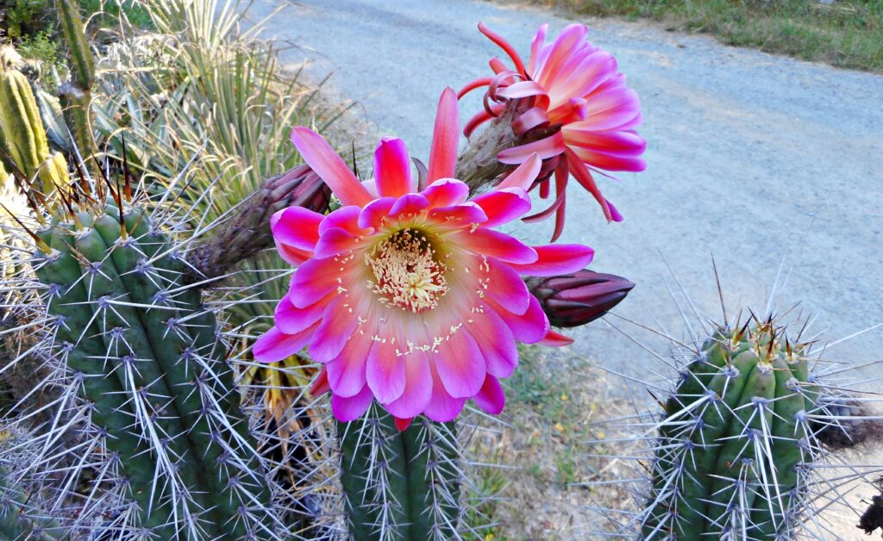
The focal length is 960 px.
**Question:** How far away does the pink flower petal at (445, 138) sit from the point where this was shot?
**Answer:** 0.427 metres

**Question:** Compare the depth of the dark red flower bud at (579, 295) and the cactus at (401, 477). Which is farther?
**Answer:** The cactus

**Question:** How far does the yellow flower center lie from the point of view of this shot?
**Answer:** 0.464 metres

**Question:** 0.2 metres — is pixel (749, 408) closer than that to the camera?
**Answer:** No

